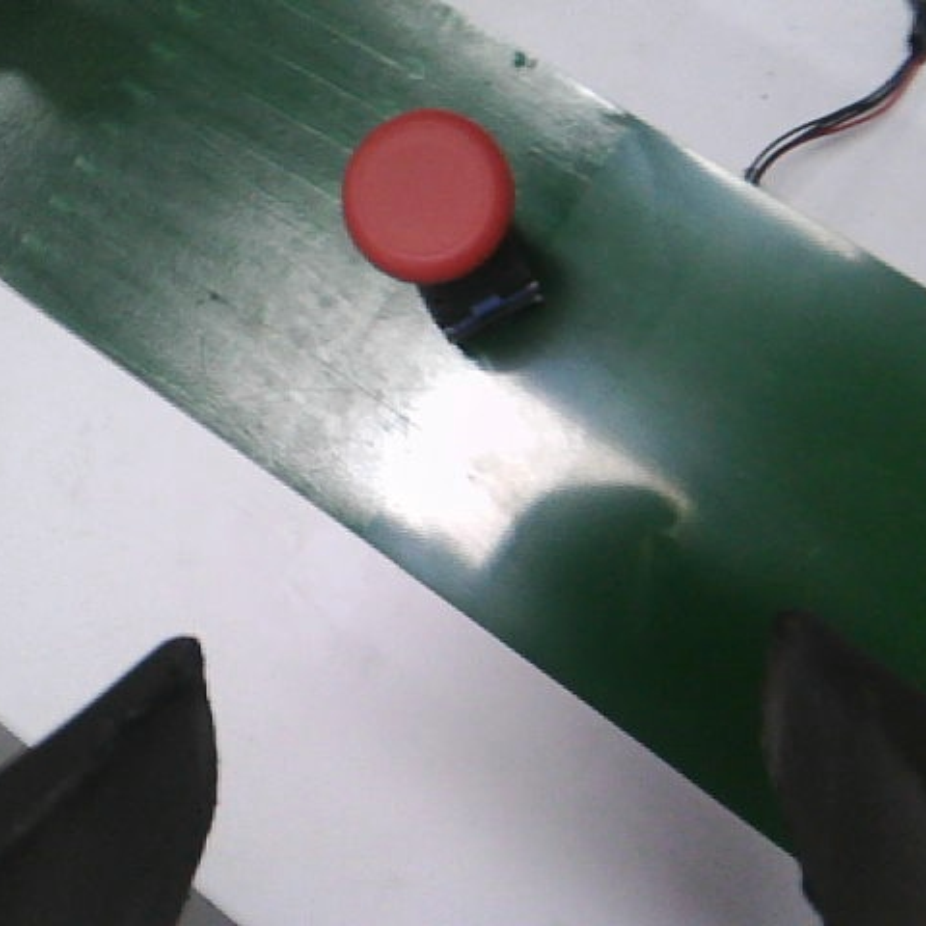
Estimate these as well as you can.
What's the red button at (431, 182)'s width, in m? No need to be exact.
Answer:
Maybe 0.03 m.
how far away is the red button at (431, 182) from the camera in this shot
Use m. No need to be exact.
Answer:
Approximately 0.19 m.
